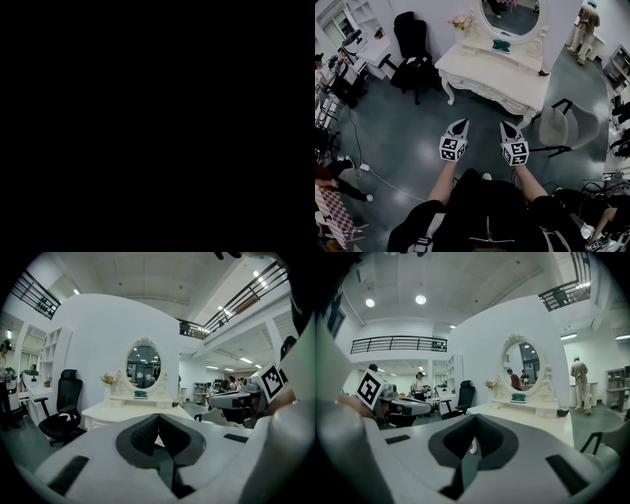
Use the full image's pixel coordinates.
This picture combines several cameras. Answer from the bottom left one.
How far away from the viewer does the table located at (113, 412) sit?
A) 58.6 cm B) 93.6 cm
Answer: A
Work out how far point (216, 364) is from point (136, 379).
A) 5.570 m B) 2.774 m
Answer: A
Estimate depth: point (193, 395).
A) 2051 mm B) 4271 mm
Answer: B
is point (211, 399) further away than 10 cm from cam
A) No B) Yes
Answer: B
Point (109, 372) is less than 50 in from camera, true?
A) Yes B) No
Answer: A
